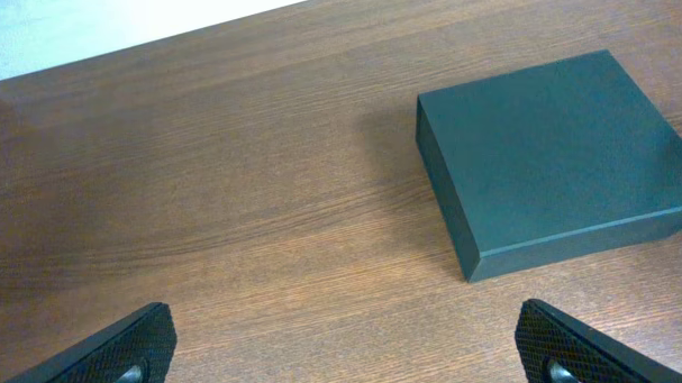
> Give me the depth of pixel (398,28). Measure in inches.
21.8 inches
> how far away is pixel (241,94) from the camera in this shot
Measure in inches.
21.1 inches
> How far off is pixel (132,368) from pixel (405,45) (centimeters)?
53.9 centimeters
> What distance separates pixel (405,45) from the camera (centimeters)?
53.4 centimeters
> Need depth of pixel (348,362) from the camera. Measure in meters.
0.344 meters
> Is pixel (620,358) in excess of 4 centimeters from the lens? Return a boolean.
true
